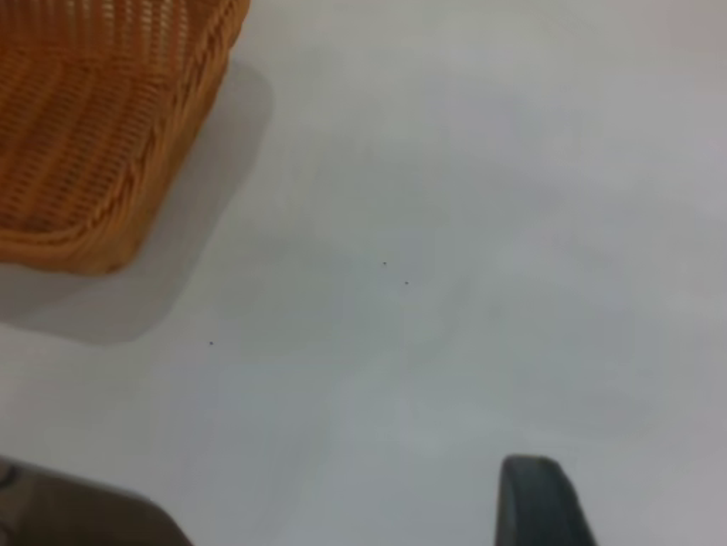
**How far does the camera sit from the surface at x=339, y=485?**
0.400 metres

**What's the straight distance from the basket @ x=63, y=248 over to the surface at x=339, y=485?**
0.164 metres

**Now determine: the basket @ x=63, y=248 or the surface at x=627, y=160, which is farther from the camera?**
the surface at x=627, y=160

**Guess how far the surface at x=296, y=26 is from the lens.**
0.539 metres

